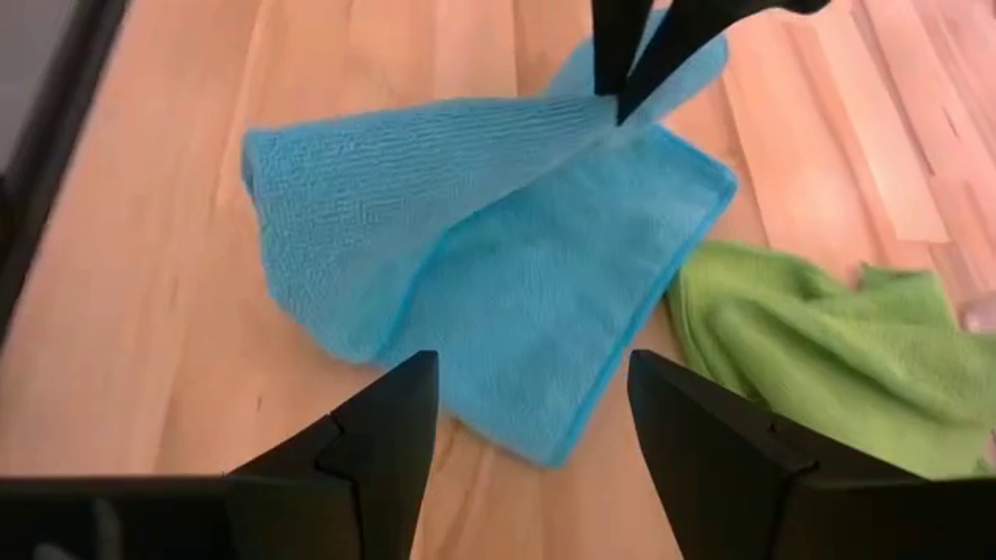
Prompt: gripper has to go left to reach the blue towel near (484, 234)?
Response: yes

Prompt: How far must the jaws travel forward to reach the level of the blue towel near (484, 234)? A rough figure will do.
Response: about 13 centimeters

